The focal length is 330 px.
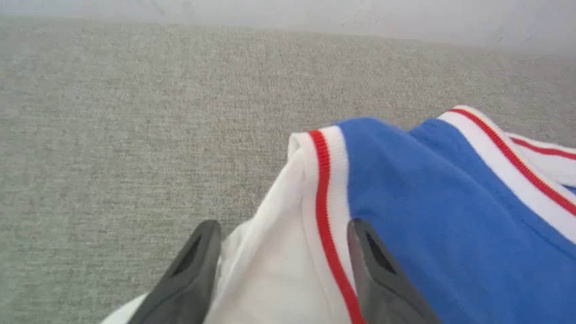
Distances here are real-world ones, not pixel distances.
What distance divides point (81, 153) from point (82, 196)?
0.022 meters

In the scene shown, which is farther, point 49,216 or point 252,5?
point 252,5

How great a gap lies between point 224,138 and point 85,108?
68 mm

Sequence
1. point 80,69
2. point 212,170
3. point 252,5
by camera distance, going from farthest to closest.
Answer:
point 252,5 → point 80,69 → point 212,170

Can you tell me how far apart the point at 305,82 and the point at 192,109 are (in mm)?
61

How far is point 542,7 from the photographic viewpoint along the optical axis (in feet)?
1.017

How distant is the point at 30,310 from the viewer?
0.351ft

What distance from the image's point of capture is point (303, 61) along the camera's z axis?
19.3cm

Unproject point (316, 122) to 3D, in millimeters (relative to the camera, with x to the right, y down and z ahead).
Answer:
(14, -20, 171)

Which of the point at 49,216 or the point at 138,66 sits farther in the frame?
the point at 138,66

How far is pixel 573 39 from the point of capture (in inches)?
13.35

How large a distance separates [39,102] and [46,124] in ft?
0.051

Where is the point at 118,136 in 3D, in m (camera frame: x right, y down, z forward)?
(-0.076, -0.011, 0.153)

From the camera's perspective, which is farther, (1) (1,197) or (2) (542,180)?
(2) (542,180)

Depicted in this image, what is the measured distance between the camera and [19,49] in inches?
7.23

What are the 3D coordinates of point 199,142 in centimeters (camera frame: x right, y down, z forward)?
(-4.1, -0.9, 15.6)

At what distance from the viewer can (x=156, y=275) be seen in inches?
4.63

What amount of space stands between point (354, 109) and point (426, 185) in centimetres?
5.9

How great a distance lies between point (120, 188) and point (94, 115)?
45mm

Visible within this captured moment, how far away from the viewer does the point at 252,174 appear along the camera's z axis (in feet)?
0.486

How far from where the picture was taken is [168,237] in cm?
12.6

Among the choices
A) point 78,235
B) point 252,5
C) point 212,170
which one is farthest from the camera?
point 252,5

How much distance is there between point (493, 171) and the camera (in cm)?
15.7
